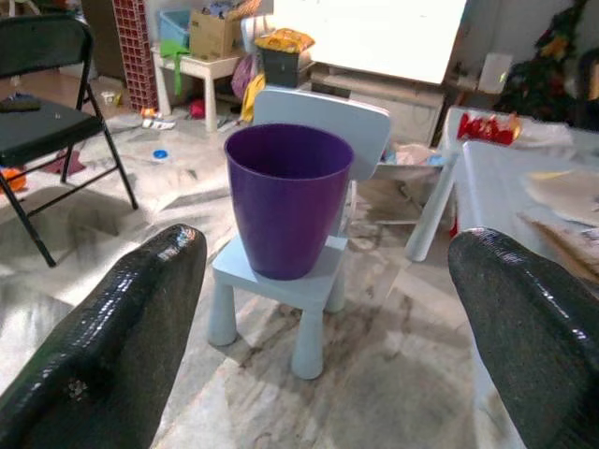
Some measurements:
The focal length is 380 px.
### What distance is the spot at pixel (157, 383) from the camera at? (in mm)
Its depth is about 73 millimetres.

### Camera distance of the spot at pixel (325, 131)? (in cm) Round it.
Depth: 89 centimetres.

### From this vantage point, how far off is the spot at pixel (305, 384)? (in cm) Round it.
Looks like 100 centimetres.

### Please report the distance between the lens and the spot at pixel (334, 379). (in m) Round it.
Close to 1.02 metres.

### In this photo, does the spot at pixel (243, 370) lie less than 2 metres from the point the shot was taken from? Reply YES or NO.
YES

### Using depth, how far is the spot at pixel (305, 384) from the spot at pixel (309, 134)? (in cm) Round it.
Close to 65 centimetres.

